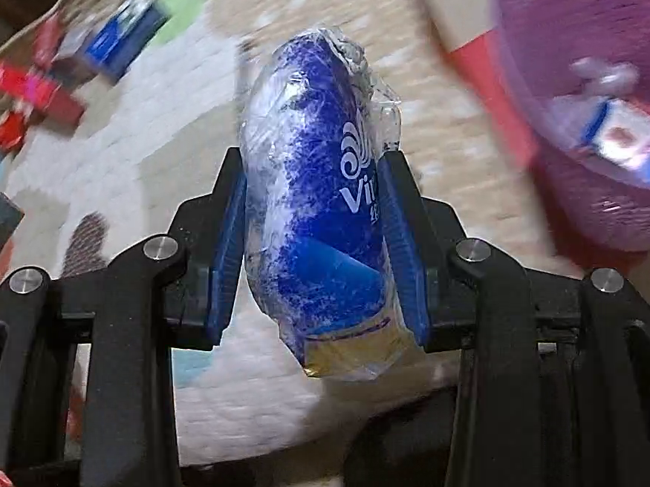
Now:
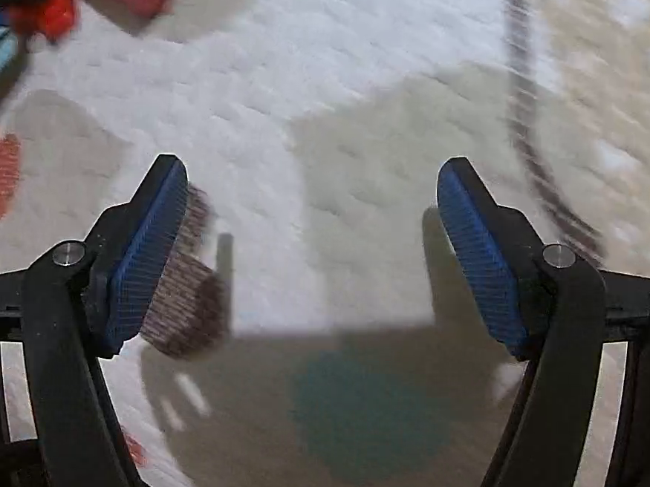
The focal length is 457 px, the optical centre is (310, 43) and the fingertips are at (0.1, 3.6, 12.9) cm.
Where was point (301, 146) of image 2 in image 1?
[143, 176]
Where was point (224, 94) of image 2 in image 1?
[110, 159]
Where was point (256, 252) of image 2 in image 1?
[125, 241]
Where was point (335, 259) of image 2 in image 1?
[157, 233]
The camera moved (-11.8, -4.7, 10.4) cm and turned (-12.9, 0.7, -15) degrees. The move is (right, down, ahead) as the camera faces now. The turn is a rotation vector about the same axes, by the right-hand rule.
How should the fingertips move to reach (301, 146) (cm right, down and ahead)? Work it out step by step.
Match in image 1: (143, 176)
Lens distortion: too large to triangulate
Depth by eye ≈ 17.5 cm
Right of the camera = (x - centre x) · depth / focal length = (301 - 310) · 17.5 / 457 = -0.3 cm
Down from the camera = (y - centre y) · depth / focal length = (146 - 43) · 17.5 / 457 = 3.9 cm
From the fingertips = (right, down, depth) - fingertips = (-0.3, 3.9, 17.5) - (0.1, 3.6, 12.9) = (-0.4, 0.3, 4.6) cm
Between the fingers? no
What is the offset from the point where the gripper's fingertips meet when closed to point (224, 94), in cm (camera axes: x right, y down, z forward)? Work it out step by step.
Match in image 1: (110, 159)
Lens distortion: too large to triangulate
Depth by eye ≈ 20.1 cm
Right of the camera = (x - centre x) · depth / focal length = (224 - 310) · 20.1 / 457 = -3.8 cm
Down from the camera = (y - centre y) · depth / focal length = (94 - 43) · 20.1 / 457 = 2.2 cm
From the fingertips = (right, down, depth) - fingertips = (-3.8, 2.2, 20.1) - (0.1, 3.6, 12.9) = (-3.9, -1.4, 7.2) cm
Between the fingers? no
